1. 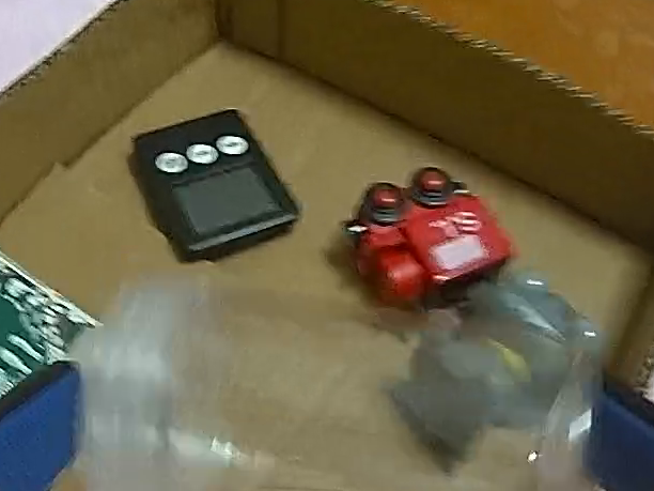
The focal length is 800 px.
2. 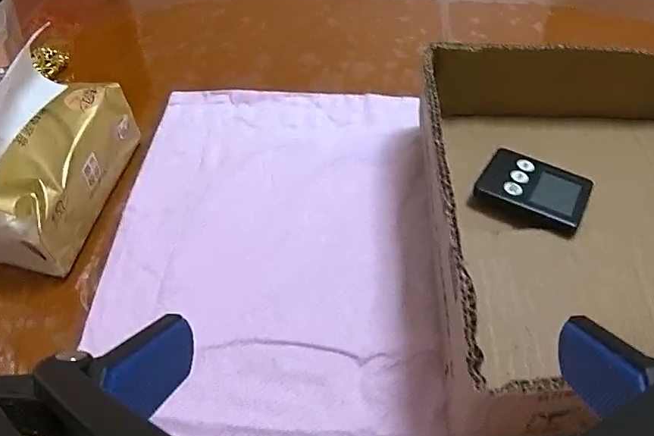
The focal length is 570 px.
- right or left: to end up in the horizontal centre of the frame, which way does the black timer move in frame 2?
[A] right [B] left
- B
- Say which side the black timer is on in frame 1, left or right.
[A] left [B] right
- A
